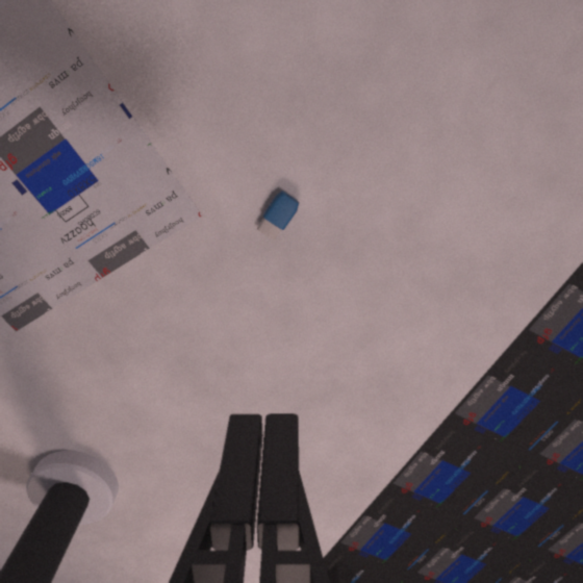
The straight-line distance between the spot at pixel (525, 229) and the plug seen at (278, 214) is 0.202 m.
The z-distance from the camera to the plug seen at (278, 214) is 0.359 m.
The spot at pixel (17, 214) is at a depth of 0.373 m.
Looking through the camera, the spot at pixel (525, 229) is about 0.375 m away.
